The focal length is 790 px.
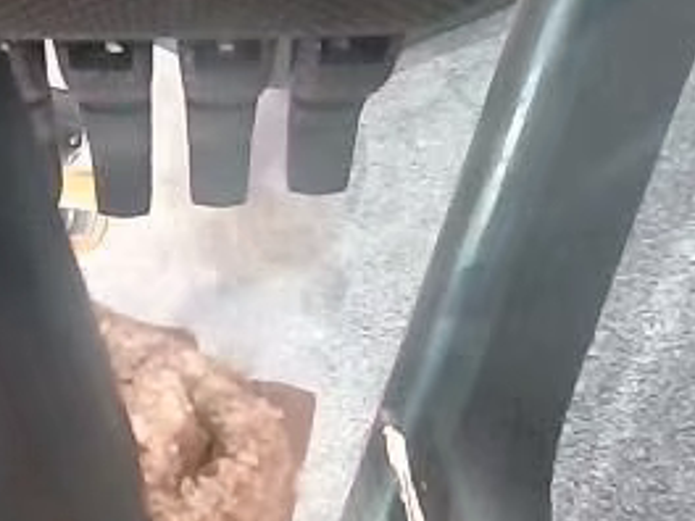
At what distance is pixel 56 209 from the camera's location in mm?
69

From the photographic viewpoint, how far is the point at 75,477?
74 millimetres

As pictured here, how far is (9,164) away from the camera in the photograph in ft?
0.199

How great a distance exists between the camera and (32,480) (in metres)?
0.070

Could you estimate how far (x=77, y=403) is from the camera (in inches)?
2.85

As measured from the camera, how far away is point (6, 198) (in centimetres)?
6.0

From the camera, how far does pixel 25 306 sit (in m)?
0.063
